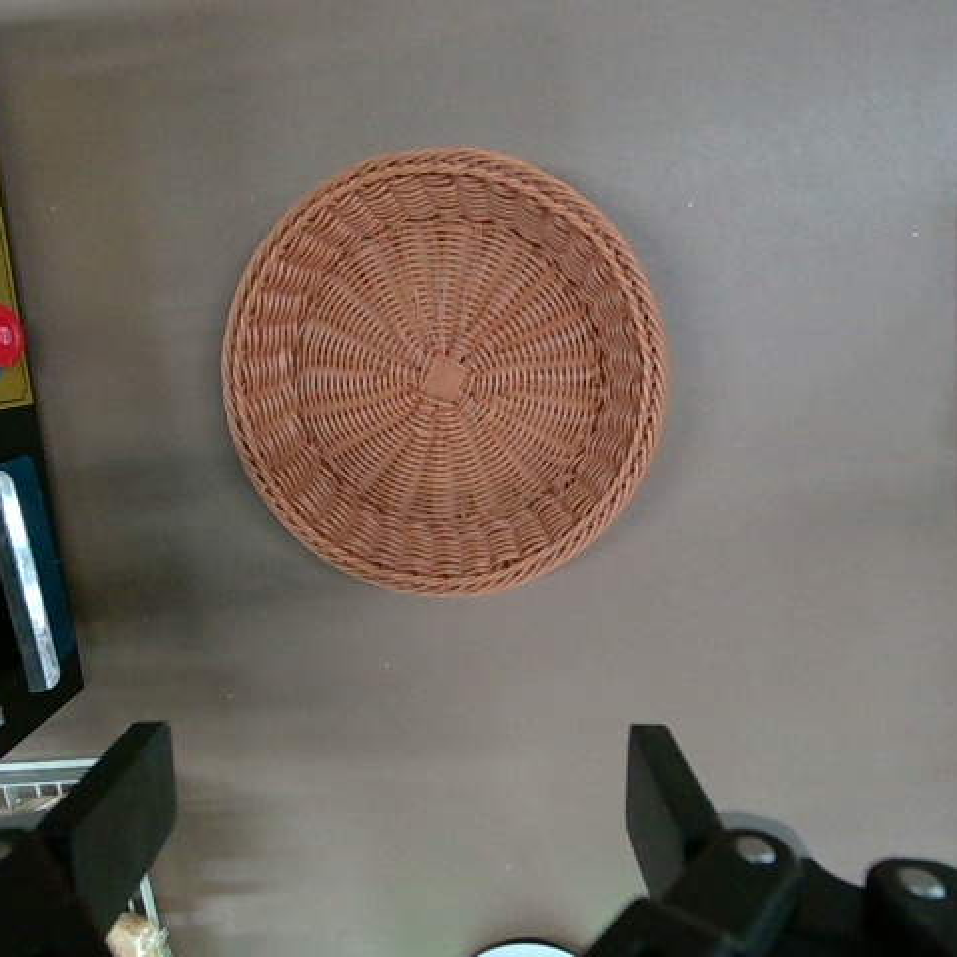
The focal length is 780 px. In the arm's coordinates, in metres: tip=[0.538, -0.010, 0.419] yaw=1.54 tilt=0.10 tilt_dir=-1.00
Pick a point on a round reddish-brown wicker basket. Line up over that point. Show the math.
Round reddish-brown wicker basket: at (447, 349)
Spot straight below the gripper: (491, 437)
Offset right in the picture ≈ -0.030 m
Offset up in the picture ≈ 0.061 m
Picture right, in the arm's axes = (cos(yaw), sin(yaw)) = (cos(1.54), sin(1.54)) = (0.031, 1.000)
Picture up, in the arm's axes = (-sin(yaw), cos(yaw)) = (-1.000, 0.031)
Move = offset right · picture right + offset up · picture up = -0.030 · (0.031, 1.000) + 0.061 · (-1.000, 0.031) = (-0.062, -0.028) m
New position = tip + move = (0.538, -0.010) + (-0.062, -0.028) = (0.476, -0.038) m
Length of the move = √((-0.062)² + (-0.028)²) = 0.068 m
Lined up before moving (within 0.02 m)? 0.068 ≥ 0.02, so no
